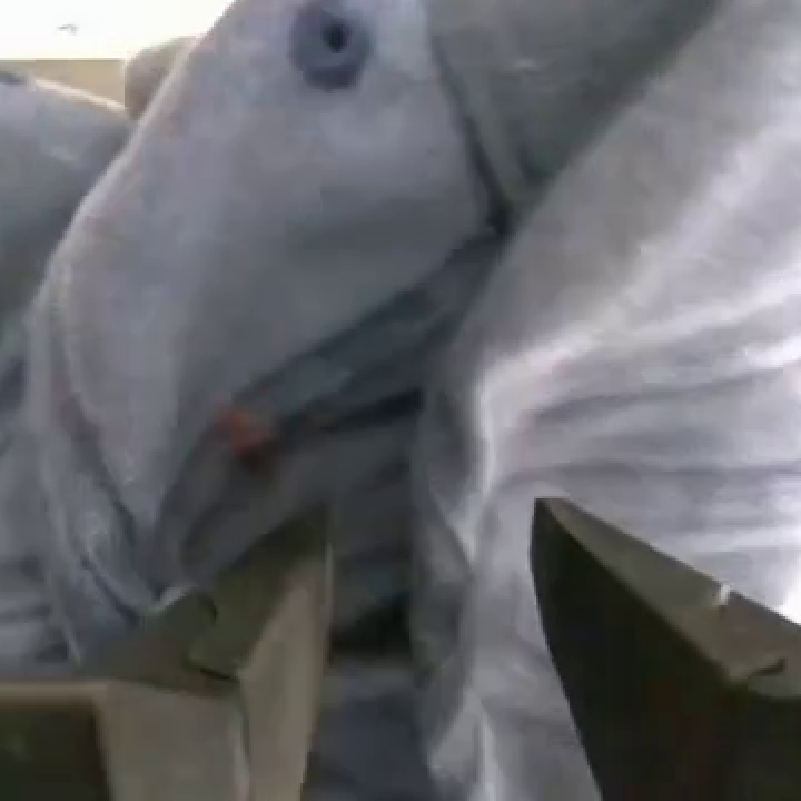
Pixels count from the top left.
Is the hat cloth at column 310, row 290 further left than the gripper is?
yes
